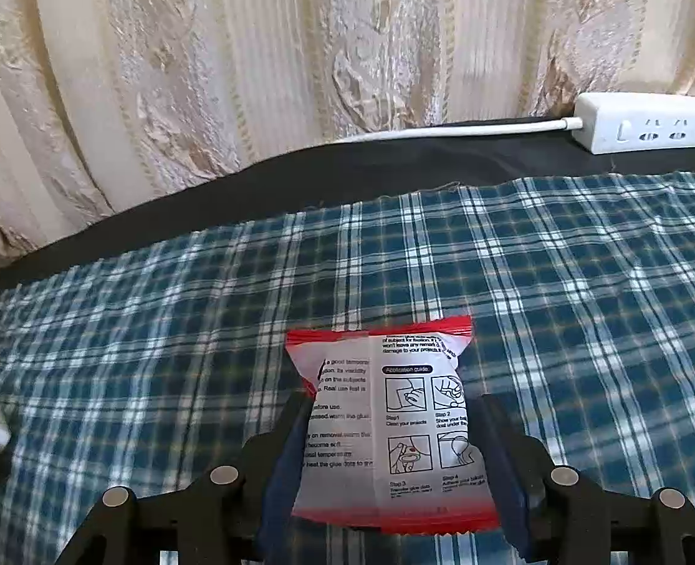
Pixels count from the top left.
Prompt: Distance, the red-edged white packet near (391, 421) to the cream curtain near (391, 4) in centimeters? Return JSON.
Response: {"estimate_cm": 25.3}

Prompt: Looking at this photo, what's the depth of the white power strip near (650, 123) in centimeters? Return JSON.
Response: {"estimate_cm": 22.4}

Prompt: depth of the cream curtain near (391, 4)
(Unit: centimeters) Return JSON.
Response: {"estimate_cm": 21.0}

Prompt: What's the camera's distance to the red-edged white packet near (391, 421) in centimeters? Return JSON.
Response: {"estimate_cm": 10.1}

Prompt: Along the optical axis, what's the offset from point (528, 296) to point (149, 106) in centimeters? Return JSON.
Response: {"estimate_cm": 9.4}

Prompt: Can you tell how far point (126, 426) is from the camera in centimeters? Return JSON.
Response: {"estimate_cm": 16.7}

